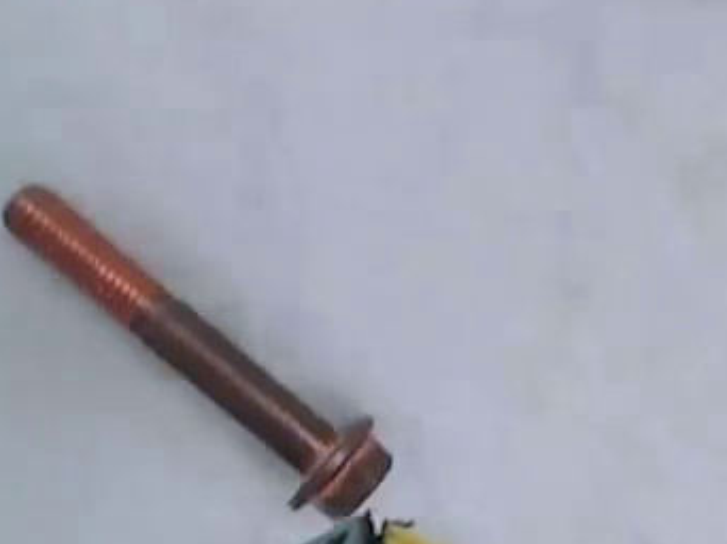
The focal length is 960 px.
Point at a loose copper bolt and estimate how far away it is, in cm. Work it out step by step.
Position in the image: (190, 349)
Endpoints: (47, 187), (367, 498)
Size in the image = √((367 − 47)² + (498 − 187)²) = 446 px
Actual size ≈ 7.4 cm
Distance = focal length × actual size / size in the image = 960 × 7.4 / 446 = 15.9 cm
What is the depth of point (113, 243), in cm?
16.2
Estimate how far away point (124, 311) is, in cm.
15.8
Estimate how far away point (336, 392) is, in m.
0.17
